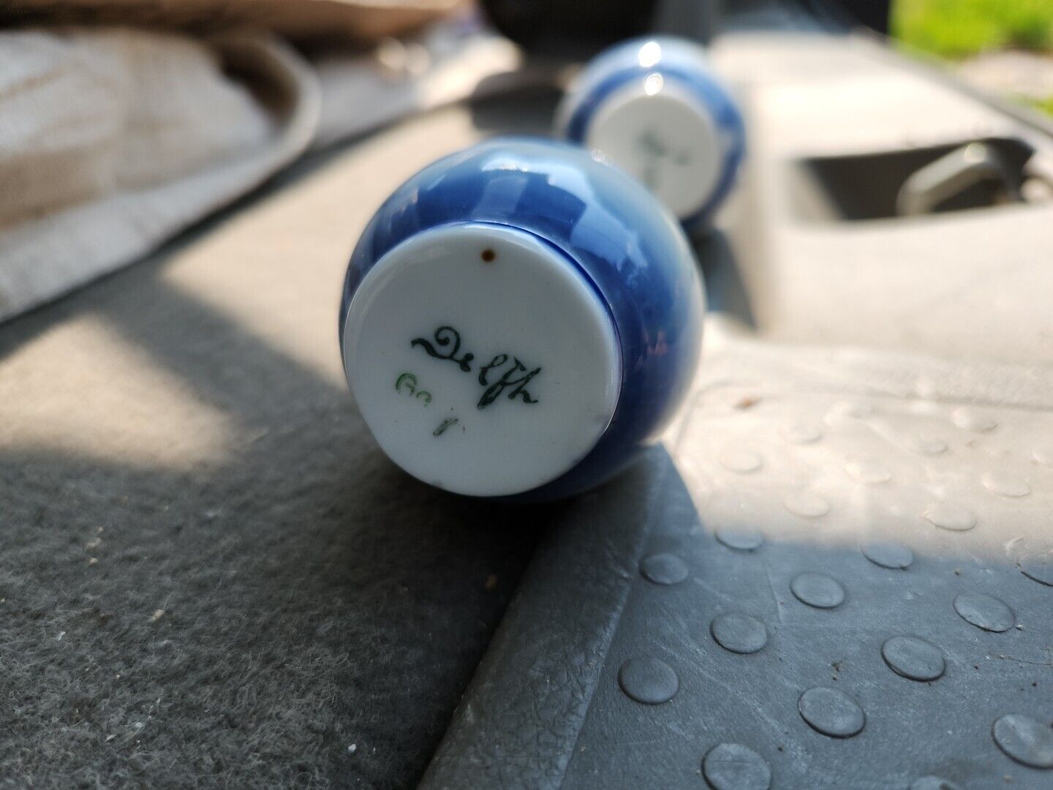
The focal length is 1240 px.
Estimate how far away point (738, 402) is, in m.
0.196
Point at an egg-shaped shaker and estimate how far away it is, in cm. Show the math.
Position in the image: (521, 321)
Edge pixels: (375, 435), (662, 208)
Size in the image = sqrt((662 - 375)**2 + (435 - 208)**2) = 366 px
True size ~ 4.5 cm
Depth = focal length * true size / size in the image = 1240 * 4.5 / 366 = 15.2 cm
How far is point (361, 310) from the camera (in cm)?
15.0
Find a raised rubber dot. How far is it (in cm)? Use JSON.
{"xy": [913, 658], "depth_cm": 14.4}
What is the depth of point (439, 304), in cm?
14.7
